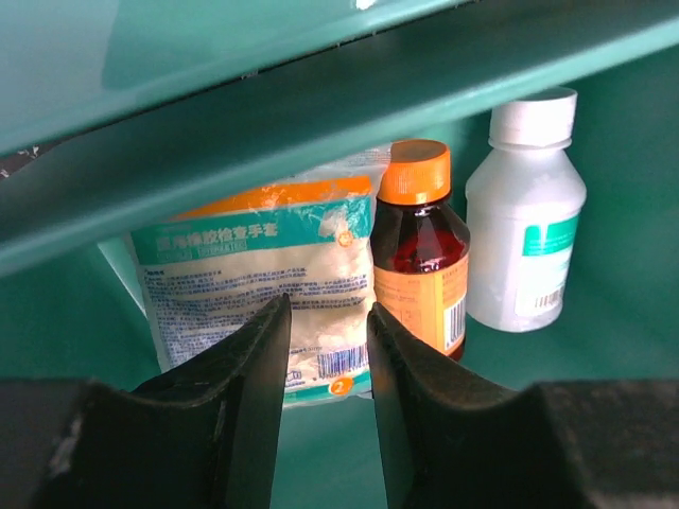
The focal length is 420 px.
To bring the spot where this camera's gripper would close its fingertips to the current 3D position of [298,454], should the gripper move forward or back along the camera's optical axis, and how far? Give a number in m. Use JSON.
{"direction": "forward", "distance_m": 0.039}

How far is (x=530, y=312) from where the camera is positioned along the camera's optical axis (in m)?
0.182

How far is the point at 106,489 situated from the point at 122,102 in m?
0.040

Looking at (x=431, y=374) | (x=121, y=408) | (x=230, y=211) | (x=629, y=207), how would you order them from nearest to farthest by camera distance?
(x=121, y=408) < (x=431, y=374) < (x=230, y=211) < (x=629, y=207)

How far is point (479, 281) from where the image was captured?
183 millimetres

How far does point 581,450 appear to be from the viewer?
1.18 inches

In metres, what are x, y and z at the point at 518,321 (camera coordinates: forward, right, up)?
(0.185, 0.083, -0.029)

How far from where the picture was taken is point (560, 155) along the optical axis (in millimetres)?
159

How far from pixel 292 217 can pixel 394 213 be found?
1.72 inches

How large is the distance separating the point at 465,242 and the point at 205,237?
97 millimetres

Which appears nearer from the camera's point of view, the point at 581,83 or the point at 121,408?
the point at 121,408

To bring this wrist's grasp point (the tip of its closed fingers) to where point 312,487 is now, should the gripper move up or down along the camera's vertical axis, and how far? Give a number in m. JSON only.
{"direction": "down", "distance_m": 0.078}

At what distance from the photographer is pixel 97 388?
3.6cm

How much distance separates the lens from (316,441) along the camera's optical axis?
0.191 meters

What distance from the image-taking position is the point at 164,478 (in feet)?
0.165

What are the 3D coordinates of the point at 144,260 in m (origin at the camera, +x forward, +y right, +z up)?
(0.138, -0.062, -0.001)

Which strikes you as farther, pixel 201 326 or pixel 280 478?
pixel 280 478

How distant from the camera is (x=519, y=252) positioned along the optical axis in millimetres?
167

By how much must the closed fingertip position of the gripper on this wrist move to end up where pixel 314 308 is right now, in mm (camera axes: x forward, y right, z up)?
(2, -4, 1)

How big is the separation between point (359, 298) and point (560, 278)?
0.298 feet

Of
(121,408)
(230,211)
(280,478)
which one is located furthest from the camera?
(280,478)

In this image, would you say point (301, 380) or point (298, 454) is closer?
point (301, 380)

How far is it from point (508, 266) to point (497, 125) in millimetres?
57

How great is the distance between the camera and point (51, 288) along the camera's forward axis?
0.135 meters

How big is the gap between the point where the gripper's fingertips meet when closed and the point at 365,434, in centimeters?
7.5

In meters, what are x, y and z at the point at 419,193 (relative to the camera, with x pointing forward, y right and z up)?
(0.152, 0.032, 0.023)

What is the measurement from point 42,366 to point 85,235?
0.312 ft
